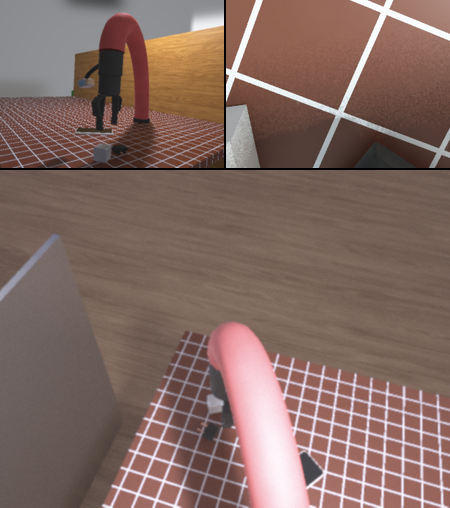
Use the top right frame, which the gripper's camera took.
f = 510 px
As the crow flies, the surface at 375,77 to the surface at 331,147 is 1.4 in.
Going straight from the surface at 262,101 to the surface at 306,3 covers 1.7 in.
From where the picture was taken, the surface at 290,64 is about 7.7 in away.
